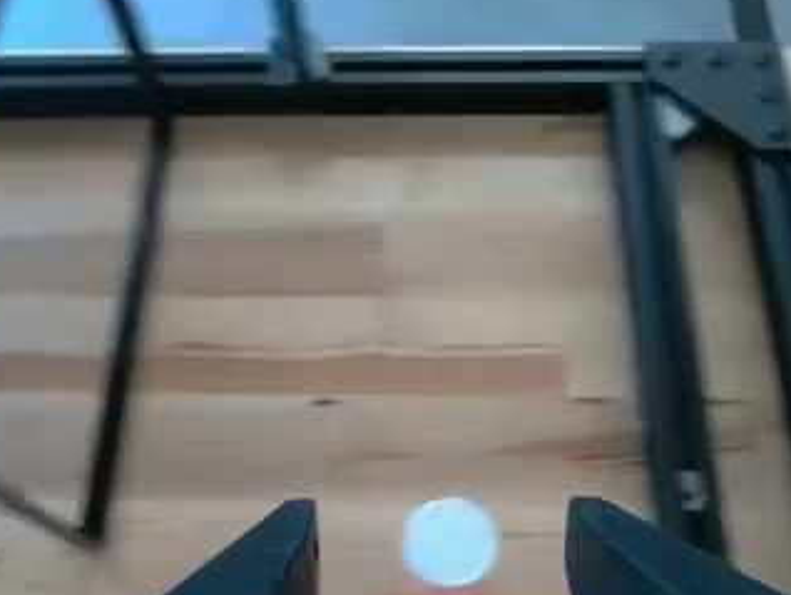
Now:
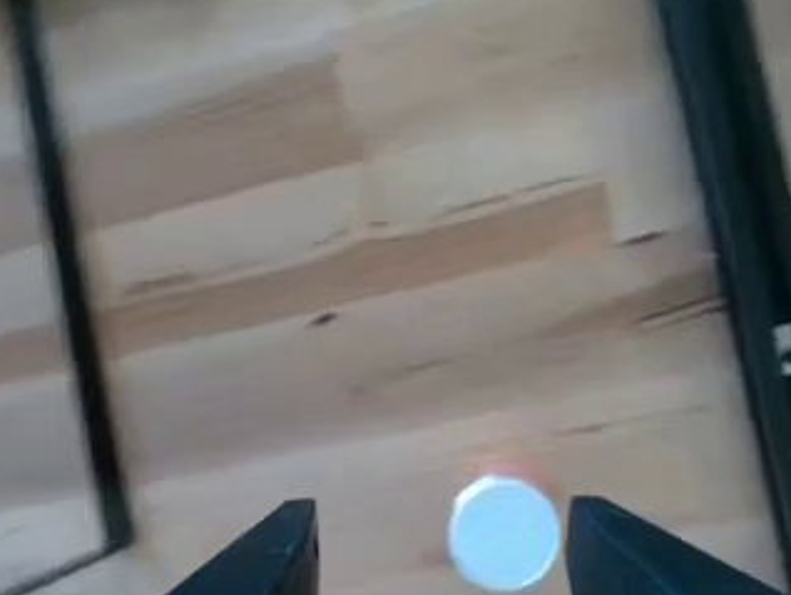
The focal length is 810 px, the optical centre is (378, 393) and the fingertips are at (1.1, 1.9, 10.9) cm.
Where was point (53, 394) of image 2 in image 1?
[79, 409]
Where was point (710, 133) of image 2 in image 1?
[649, 330]
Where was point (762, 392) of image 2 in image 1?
[667, 519]
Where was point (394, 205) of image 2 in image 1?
[401, 333]
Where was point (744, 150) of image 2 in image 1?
[672, 342]
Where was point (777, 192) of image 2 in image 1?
[691, 378]
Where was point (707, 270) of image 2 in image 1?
[635, 432]
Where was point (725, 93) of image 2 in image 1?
[663, 308]
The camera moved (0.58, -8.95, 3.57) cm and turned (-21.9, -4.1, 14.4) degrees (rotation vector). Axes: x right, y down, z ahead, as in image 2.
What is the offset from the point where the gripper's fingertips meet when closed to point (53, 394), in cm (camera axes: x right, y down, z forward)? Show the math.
Same point in image 1: (79, 409)
Lens distortion: small
Without the rotation = (79, 409) rotated by (21.9, 4.1, -14.4) degrees = (104, 164)
Disparity in y = 164 - 394 = -230 px
Pixels from centre = 164 - 393 = -229 px
Depth = (focal length * move down - pixels from centre * move ahead) / disparity = (810 * (-8.95) - (-229) * 3.57) / (-230) = (-7249.5 - (-817.53)) / (-230) = -6431.97 / (-230) = 28.0 cm
Right of the camera = (x - centre x) * depth / focal length = (53 - 378) * 28.0 / 810 = -11.2 cm
Down from the camera = (y - centre y) * depth / focal length = (394 - 393) * 28.0 / 810 = 0.0 cm
Offset = (right, down, depth) - fingertips = (-11.2, 0.0, 28.0) - (1.1, 1.9, 10.9) = (-12.3, -1.9, 17.1) cm
Would closing now pinch that exact spot? no
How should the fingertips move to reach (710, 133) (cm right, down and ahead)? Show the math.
Same point in image 1: (649, 330)
Lens distortion: small
Without the rotation = (649, 330) rotated by (21.9, 4.1, -14.4) degrees = (685, -101)
Disparity in y = -101 - 133 = -234 px
Pixels from centre = -101 - 393 = -494 px
Depth = (focal length * move down - pixels from centre * move ahead) / disparity = (810 * (-8.95) - (-494) * 3.57) / (-234) = (-7249.5 - (-1763.58)) / (-234) = -5485.92 / (-234) = 23.4 cm
Right of the camera = (x - centre x) * depth / focal length = (710 - 378) * 23.4 / 810 = 9.6 cm
Down from the camera = (y - centre y) * depth / focal length = (133 - 393) * 23.4 / 810 = -7.5 cm
Offset = (right, down, depth) - fingertips = (9.6, -7.5, 23.4) - (1.1, 1.9, 10.9) = (8.5, -9.4, 12.5) cm
Would closing now pinch that exact spot? no
